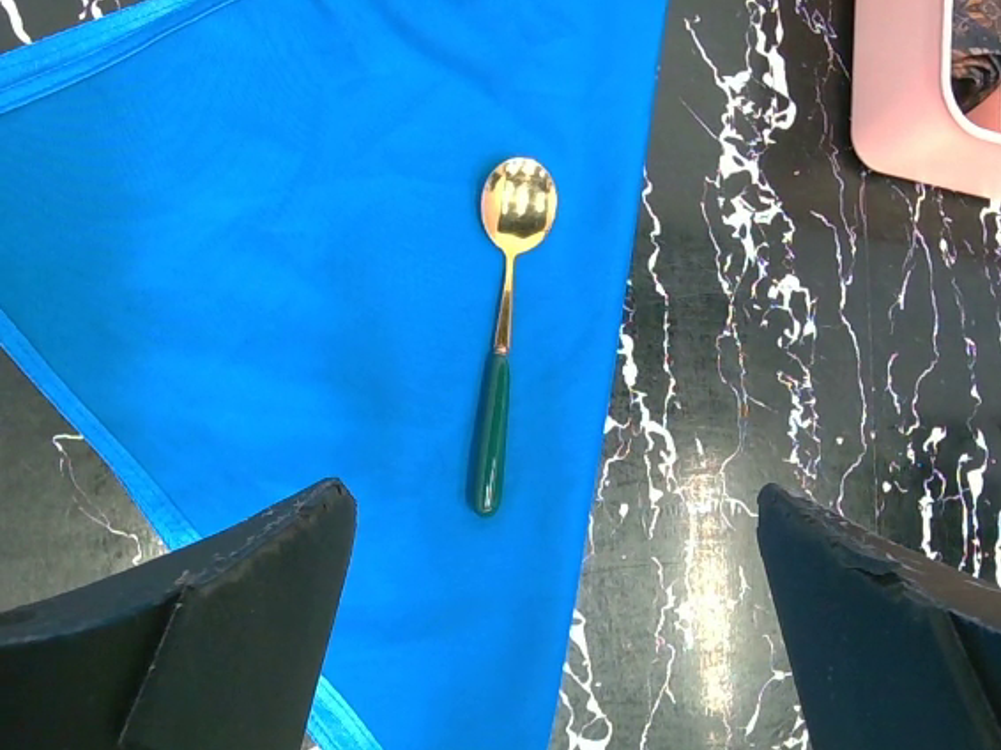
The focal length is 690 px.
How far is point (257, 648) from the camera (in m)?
0.100
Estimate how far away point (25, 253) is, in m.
0.291
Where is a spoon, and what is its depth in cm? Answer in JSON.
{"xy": [520, 198], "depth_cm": 34.8}
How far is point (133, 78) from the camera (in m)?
0.307
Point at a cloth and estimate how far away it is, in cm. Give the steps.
Location: (253, 271)
Opposite edges: (57, 403), (607, 403)
Span in the image = 607 - 57 = 550 px
Physical span: about 25.7 cm
Depth = focal length * physical span / span in the image = 690 * 25.7 / 550 = 32.2 cm
